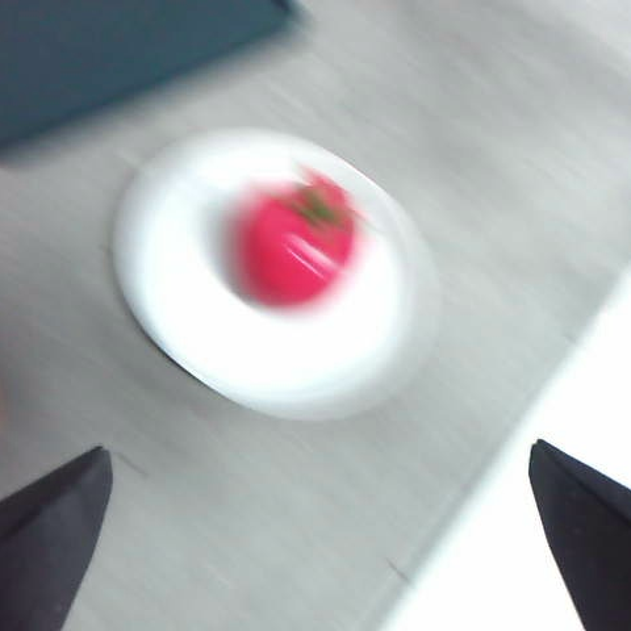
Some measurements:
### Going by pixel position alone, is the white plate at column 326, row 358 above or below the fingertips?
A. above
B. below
A

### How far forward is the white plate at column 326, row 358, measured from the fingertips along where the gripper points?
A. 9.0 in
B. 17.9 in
A

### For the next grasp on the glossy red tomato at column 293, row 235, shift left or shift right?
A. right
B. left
B

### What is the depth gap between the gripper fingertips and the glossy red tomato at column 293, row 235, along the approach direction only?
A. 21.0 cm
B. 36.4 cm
A

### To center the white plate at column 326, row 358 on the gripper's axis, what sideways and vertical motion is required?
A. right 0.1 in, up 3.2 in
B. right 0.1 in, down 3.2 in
B

